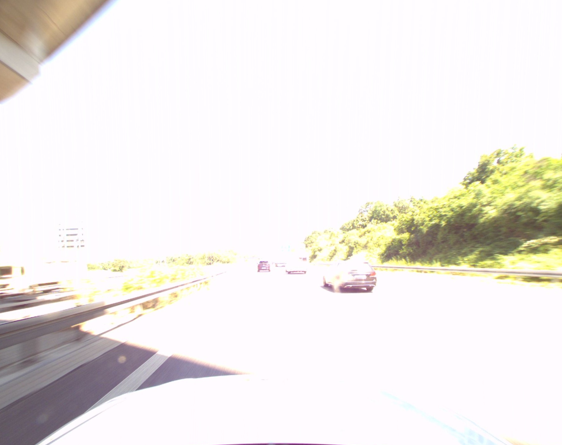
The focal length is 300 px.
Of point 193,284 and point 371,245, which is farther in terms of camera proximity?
point 371,245

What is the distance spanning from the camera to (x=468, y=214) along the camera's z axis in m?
27.8

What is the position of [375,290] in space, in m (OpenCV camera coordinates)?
(4.24, 3.14, 13.82)

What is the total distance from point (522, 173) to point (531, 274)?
15034mm

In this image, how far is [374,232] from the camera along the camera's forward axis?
61.7 m

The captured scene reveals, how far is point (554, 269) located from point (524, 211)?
7.44 m

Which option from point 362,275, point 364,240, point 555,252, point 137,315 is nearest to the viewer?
point 137,315

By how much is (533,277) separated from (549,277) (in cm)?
104

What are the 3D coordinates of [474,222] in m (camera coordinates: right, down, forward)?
(16.88, 0.24, 28.17)

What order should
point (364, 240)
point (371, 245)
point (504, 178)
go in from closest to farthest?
point (504, 178) < point (371, 245) < point (364, 240)

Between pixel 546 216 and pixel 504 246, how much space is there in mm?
3716

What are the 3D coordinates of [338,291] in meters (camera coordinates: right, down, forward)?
(2.66, 3.32, 14.33)

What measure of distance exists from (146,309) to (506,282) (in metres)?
18.0

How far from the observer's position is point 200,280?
15761 millimetres

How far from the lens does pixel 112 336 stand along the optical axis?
19.0 feet

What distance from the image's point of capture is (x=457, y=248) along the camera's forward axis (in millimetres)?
28854

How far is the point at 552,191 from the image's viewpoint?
21.9 m

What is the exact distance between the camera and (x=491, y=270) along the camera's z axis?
1828 cm

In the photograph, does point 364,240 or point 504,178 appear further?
point 364,240

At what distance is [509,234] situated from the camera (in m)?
24.6

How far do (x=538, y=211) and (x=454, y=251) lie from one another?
817 centimetres

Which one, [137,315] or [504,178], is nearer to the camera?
[137,315]

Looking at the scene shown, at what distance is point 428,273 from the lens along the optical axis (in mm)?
26520
